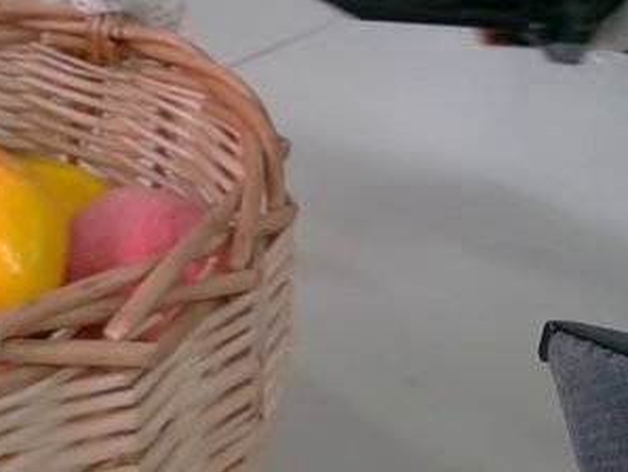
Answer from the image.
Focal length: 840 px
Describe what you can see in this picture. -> A woven basket holding yellow and pink fruit-like items sits on the left, on a pale, plain surface. A blurry dark object crosses the top of the view, and a grey, textured piece with a black edge shows at the lower right.
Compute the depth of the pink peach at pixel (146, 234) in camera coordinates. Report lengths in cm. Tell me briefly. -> Around 22.6 cm.
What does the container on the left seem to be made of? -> Woven wicker
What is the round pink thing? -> It looks like a peach, possibly a toy or artificial one.
